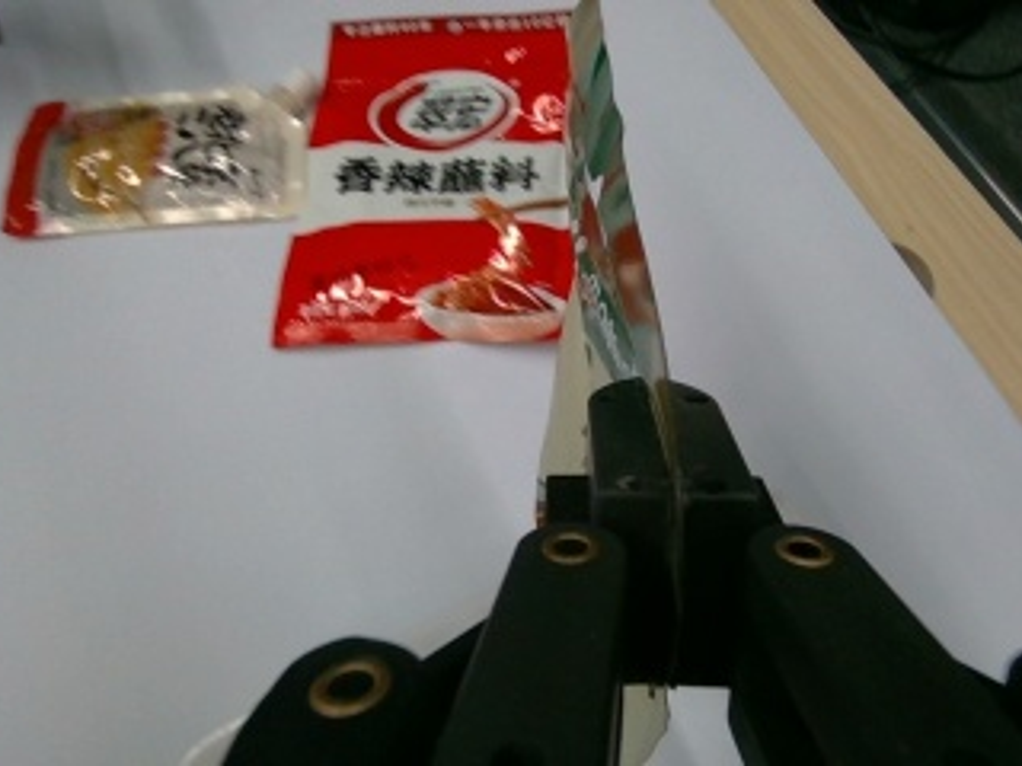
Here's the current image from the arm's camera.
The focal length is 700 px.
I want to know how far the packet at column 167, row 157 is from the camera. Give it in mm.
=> Roughly 380 millimeters.
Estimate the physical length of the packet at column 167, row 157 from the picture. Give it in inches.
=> I'd put the packet at column 167, row 157 at 6.2 inches.
